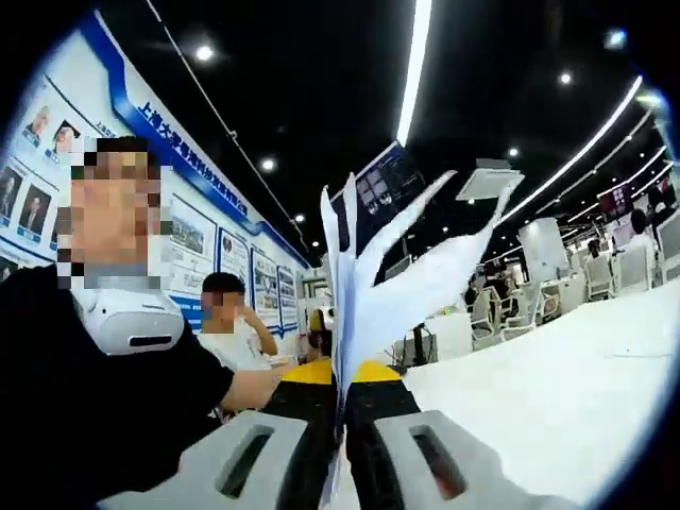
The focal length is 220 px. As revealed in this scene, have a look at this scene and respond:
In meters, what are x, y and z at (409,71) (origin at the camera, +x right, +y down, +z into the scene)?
(0.537, -1.448, 1.223)

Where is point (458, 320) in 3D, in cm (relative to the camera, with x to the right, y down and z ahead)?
(118.5, 62.8, 196.2)

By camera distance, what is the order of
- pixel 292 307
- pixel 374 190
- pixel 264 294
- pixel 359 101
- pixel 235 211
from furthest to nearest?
pixel 292 307, pixel 264 294, pixel 235 211, pixel 359 101, pixel 374 190

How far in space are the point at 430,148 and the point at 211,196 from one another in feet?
9.161

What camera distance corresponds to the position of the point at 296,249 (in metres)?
5.046

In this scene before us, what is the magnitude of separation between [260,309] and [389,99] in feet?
9.751

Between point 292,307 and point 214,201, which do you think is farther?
point 292,307

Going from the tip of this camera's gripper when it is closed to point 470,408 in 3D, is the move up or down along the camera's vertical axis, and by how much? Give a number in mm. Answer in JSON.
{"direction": "down", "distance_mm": 200}

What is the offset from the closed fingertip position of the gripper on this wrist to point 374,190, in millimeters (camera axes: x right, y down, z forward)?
(142, -358, 842)

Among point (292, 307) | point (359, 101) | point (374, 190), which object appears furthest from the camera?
point (292, 307)

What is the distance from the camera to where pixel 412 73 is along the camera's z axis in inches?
48.86

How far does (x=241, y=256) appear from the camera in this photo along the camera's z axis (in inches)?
96.55

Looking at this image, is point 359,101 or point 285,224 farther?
point 285,224

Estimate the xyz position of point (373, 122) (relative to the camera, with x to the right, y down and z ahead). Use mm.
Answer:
(383, -1569, 2235)

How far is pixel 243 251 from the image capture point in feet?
8.314

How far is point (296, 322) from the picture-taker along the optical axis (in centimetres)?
435.8

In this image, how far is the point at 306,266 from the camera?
5.642 m

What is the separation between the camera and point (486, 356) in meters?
0.513

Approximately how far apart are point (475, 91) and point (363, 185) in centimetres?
214.4

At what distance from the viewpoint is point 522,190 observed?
11.039ft

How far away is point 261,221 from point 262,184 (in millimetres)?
582

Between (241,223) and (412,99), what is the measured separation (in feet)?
7.627

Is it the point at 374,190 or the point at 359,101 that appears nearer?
the point at 374,190

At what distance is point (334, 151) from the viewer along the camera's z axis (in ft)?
8.789

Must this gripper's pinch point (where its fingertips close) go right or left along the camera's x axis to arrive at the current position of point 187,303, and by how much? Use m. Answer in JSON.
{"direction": "left", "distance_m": 1.180}

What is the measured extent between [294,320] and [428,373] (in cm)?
402.5

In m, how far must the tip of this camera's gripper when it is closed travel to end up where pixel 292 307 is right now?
4.356
